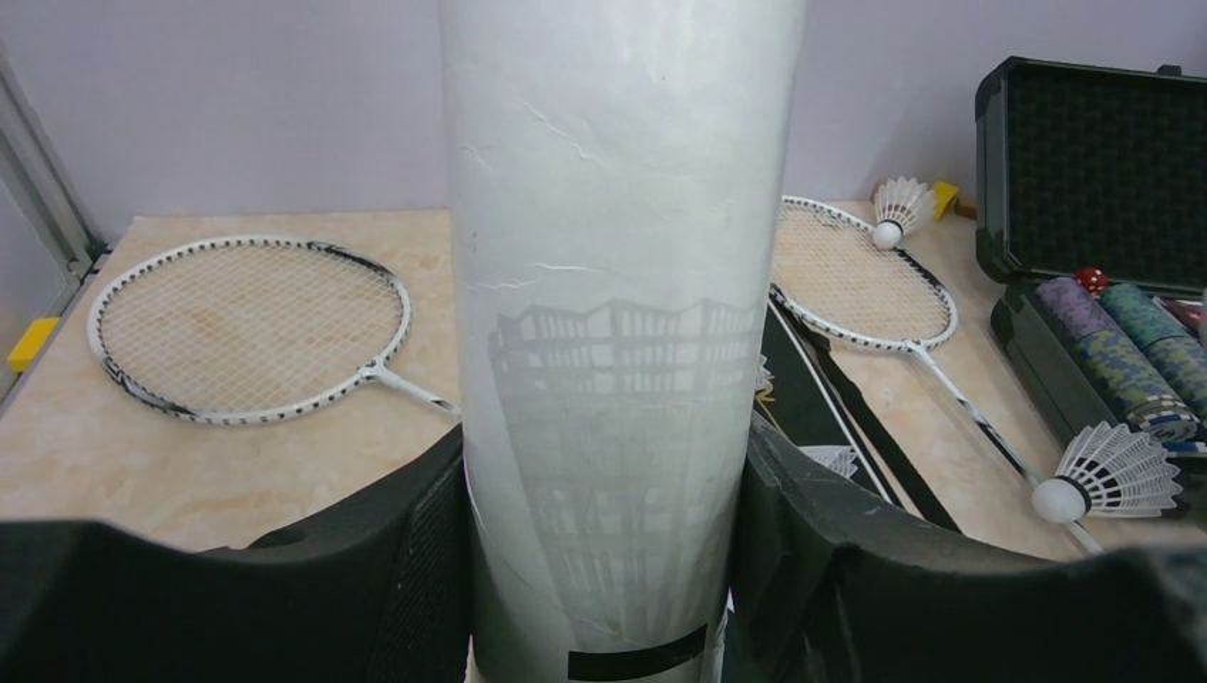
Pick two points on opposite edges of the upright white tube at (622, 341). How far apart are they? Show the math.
True size ≈ 4.7 cm
Endpoints: (459, 341), (760, 341)
Size in the image = 760 − 459 = 301 px
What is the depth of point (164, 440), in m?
0.383
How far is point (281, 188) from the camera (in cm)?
56.9
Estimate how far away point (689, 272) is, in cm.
8.4
